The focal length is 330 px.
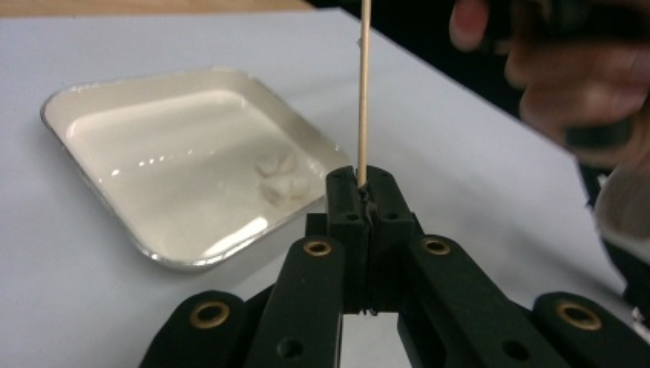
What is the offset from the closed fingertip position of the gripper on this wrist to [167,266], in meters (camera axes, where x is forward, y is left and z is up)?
(0.039, 0.082, -0.030)

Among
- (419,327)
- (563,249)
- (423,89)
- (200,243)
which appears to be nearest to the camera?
(419,327)

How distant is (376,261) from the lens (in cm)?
8.1

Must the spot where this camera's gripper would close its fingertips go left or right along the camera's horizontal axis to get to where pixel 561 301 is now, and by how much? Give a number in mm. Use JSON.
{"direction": "right", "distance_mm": 33}

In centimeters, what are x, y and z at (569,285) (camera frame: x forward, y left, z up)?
(25.7, -19.0, -7.9)

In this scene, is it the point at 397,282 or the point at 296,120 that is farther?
the point at 296,120

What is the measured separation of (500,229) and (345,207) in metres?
0.240

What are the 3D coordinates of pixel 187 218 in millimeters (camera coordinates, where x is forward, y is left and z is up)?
(187, 77, -19)

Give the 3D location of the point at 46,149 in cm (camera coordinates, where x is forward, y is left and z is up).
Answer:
(19.0, 16.0, 2.0)

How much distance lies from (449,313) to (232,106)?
0.252 metres

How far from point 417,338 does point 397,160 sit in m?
0.239

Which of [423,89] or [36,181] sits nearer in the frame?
[36,181]

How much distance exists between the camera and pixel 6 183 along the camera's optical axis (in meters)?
0.169

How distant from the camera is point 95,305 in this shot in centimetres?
14.3

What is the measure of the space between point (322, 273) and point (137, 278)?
5.10 inches

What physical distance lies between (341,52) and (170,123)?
26.6 cm

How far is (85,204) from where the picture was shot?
17.4cm

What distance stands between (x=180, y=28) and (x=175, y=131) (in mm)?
168

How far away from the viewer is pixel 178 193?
196 millimetres

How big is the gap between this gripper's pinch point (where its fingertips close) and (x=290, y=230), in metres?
0.100

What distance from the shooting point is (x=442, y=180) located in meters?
0.301

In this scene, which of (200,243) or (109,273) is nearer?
(109,273)

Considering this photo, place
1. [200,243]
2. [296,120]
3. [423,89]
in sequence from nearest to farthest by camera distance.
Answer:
1. [200,243]
2. [296,120]
3. [423,89]

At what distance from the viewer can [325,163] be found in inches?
9.99

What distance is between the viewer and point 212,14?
0.386 metres

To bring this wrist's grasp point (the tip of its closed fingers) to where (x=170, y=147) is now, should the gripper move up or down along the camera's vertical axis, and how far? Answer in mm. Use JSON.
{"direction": "up", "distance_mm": 32}

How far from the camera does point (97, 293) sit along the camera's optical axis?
14.7cm
